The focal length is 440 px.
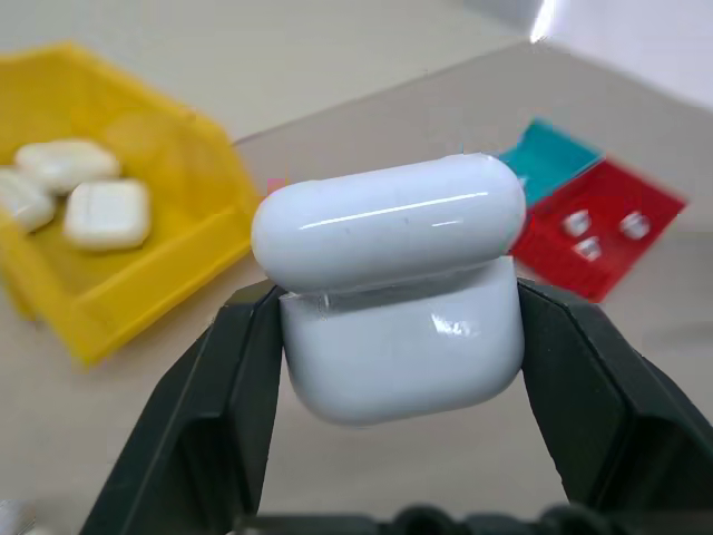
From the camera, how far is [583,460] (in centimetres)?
6.8

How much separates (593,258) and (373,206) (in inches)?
10.96

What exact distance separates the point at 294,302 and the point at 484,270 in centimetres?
3.8

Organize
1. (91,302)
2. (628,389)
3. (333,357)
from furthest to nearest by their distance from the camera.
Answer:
(91,302), (333,357), (628,389)

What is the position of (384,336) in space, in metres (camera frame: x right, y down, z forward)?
(0.005, 0.013, 0.084)

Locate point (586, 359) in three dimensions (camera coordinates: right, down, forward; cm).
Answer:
(3.6, 1.4, 6.8)

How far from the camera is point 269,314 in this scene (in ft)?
0.283

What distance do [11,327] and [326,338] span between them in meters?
0.196

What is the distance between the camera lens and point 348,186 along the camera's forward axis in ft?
0.259

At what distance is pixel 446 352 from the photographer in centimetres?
8.3

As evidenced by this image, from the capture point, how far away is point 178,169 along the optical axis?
25.8cm

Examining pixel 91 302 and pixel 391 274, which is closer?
pixel 391 274

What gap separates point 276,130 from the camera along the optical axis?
351mm

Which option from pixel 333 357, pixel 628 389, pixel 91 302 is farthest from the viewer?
pixel 91 302

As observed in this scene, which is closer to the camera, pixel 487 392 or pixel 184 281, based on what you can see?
pixel 487 392

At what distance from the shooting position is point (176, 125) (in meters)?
0.237

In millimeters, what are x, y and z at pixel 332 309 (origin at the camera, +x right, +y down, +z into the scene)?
(-5, 8, 85)

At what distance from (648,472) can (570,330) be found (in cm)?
2.3

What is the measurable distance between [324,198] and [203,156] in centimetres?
18.4

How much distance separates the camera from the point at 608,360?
6.5cm

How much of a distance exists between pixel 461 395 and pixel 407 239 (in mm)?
33

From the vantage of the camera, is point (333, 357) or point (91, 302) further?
point (91, 302)

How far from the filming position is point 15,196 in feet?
0.821
